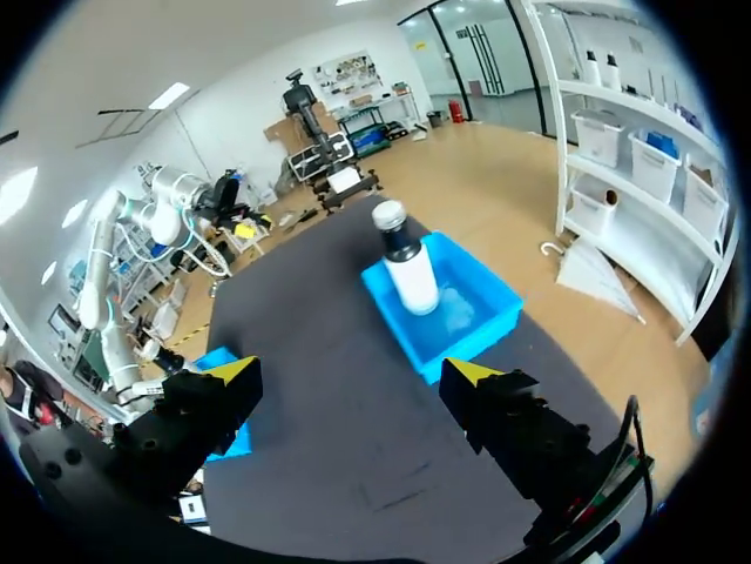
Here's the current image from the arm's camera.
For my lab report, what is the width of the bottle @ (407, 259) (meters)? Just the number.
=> 0.064
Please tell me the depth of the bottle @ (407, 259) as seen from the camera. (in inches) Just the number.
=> 13.2
